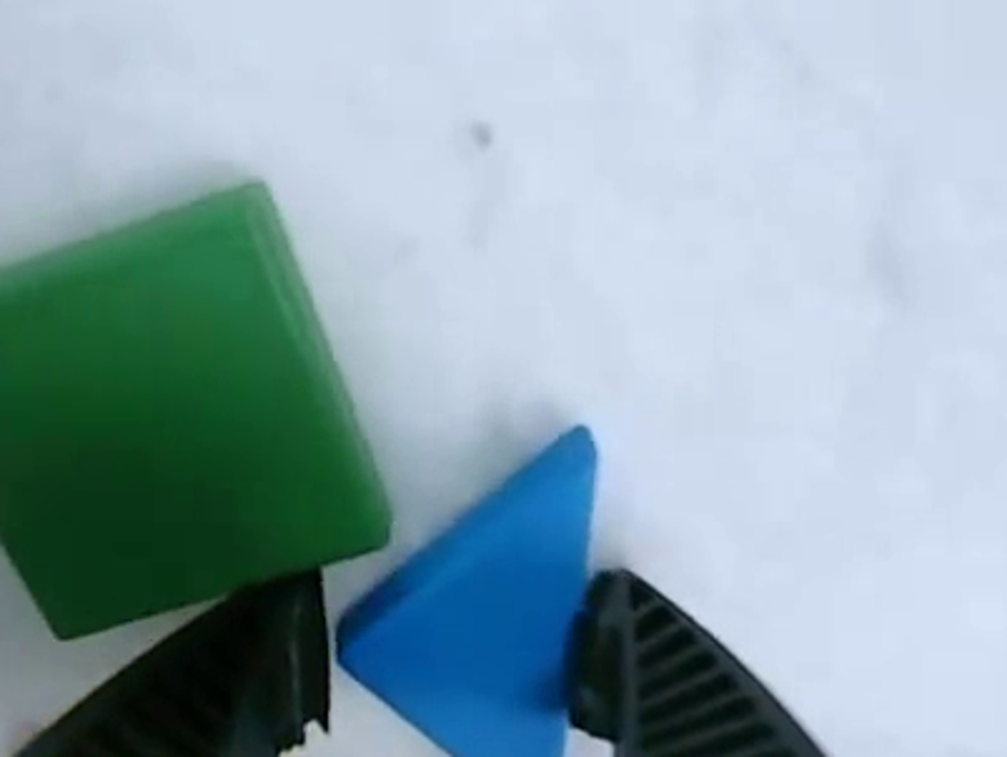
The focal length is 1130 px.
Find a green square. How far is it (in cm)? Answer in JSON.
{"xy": [134, 394], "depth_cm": 9.8}
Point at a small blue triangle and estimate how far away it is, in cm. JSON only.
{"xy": [457, 642], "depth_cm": 11.7}
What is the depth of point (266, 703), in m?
0.112
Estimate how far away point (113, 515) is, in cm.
10.3
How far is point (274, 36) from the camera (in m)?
0.098
